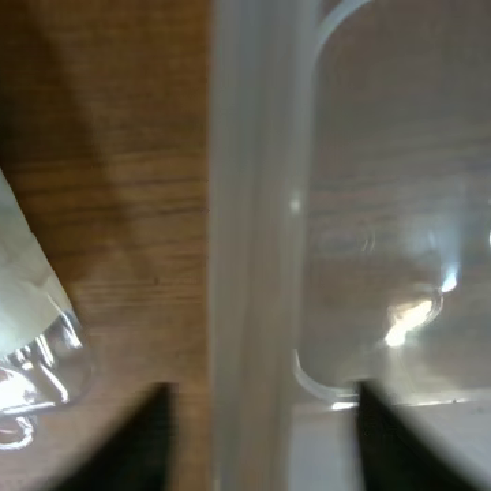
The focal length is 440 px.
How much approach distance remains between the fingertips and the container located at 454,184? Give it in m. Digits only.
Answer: 0.064
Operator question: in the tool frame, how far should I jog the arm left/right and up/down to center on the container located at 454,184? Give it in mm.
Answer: right by 60, up by 28
